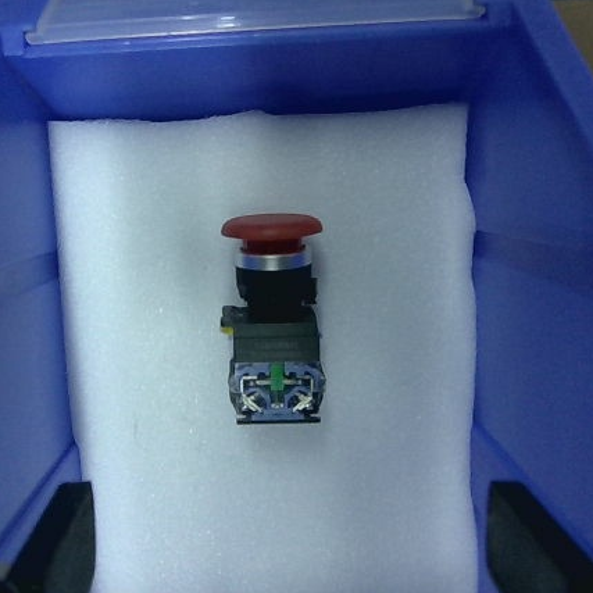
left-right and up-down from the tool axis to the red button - left 0 cm / up 6 cm
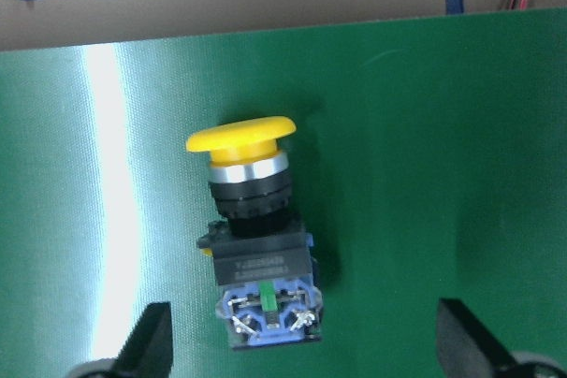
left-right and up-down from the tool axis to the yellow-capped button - left 2 cm / up 6 cm
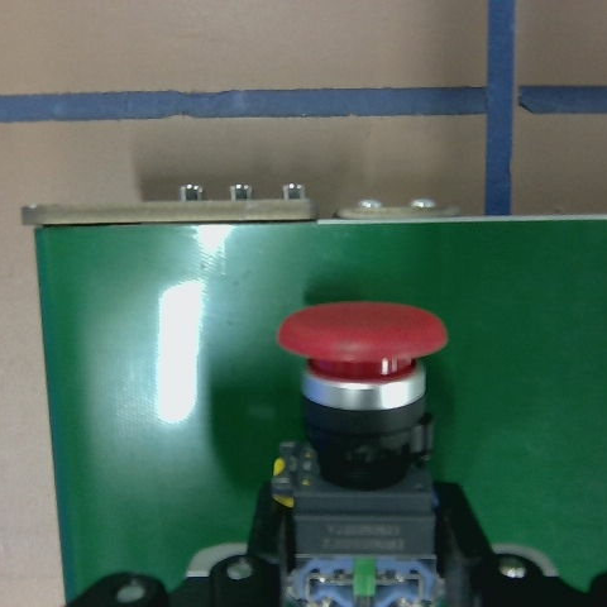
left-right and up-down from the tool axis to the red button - left 1 cm / up 5 cm
